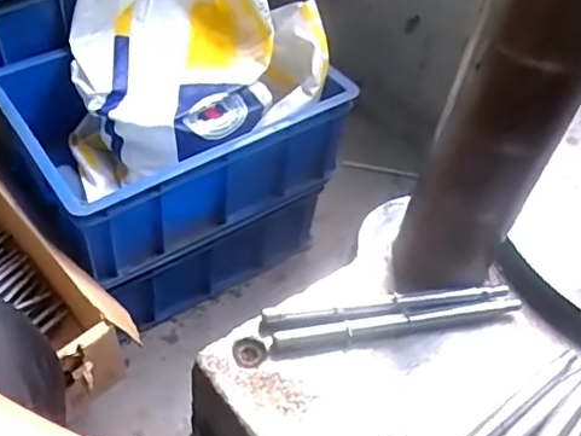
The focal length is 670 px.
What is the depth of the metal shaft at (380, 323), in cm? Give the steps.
Endpoints: (271, 344), (521, 305)
Physical size ~ 16.4 cm
Size in the image = sqrt((521 - 271)**2 + (344 - 305)**2) = 253 px
Depth = focal length * physical size / size in the image = 670 * 16.4 / 253 = 43.4 cm
